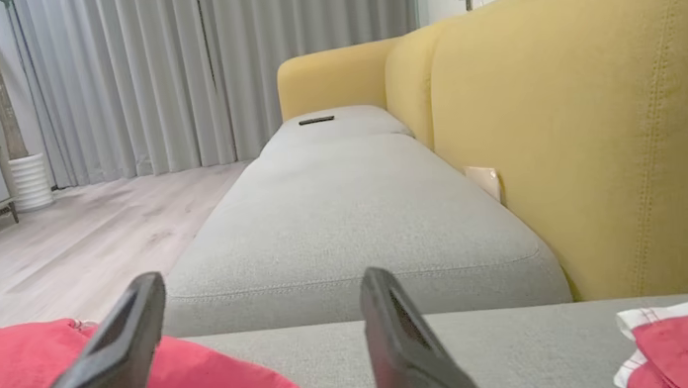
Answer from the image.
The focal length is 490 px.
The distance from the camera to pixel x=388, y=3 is 3.7 m.
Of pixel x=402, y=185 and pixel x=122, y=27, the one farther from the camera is pixel x=122, y=27.
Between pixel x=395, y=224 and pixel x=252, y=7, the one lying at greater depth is pixel x=252, y=7.
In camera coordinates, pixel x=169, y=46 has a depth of 3.6 m.
